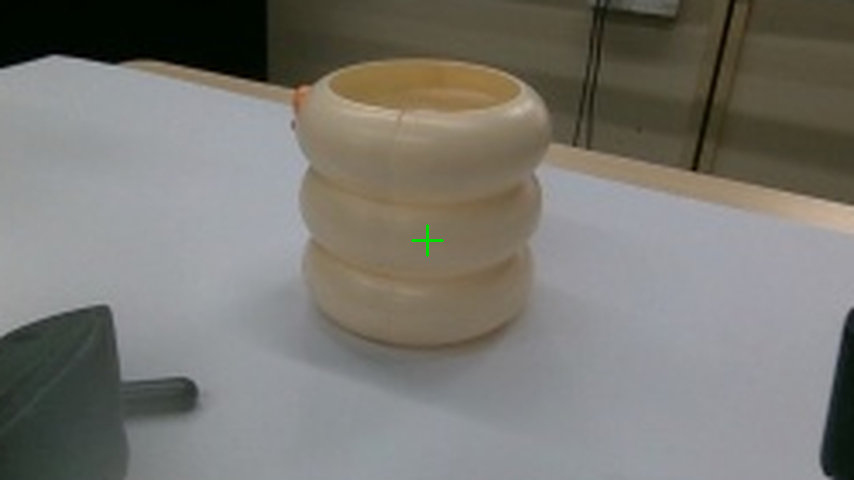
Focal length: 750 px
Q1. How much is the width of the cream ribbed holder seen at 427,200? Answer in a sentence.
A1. It's about 9.7 cm across.

